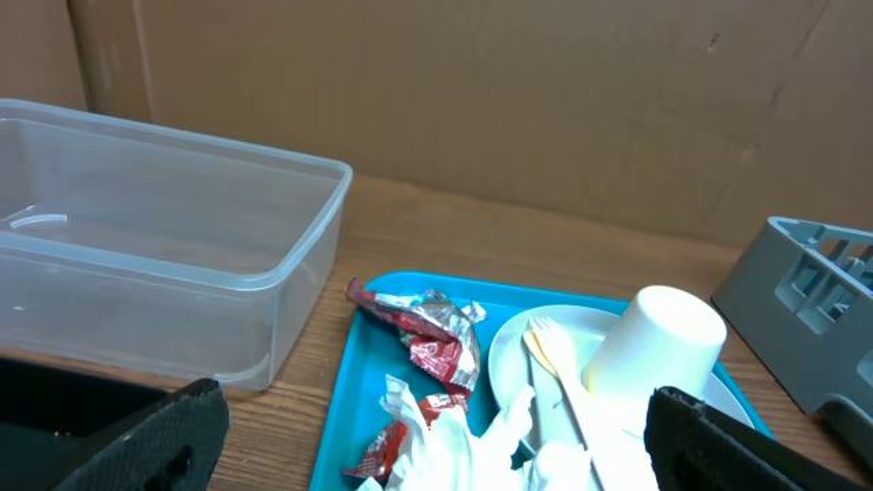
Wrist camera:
If the gripper swept sideways toward the white cup, which of its sides, left or right, would the gripper reach last, as seen from the camera? right
With the picture turned half a revolution, where would the white cup lie relative to the gripper, right or left? left
